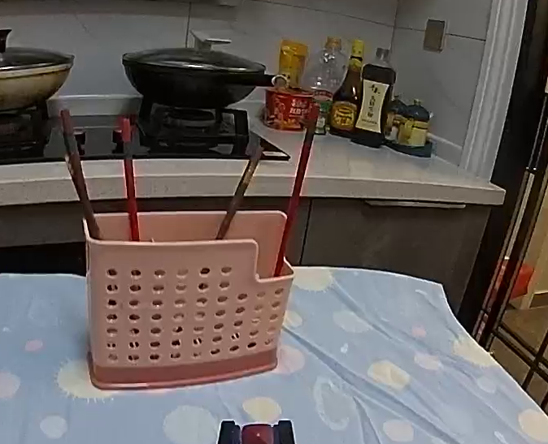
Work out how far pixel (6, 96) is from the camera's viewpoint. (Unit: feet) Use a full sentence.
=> Pixel (6, 96) lies at roughly 2.9 feet from the camera.
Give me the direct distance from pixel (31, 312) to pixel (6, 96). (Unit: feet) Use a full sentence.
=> The 3D distance between pixel (31, 312) and pixel (6, 96) comes to 1.9 feet.
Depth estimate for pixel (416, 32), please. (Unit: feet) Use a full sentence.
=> The range from the camera to pixel (416, 32) is 4.7 feet.
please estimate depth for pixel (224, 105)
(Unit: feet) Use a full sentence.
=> Pixel (224, 105) sits 3.7 feet from the camera.
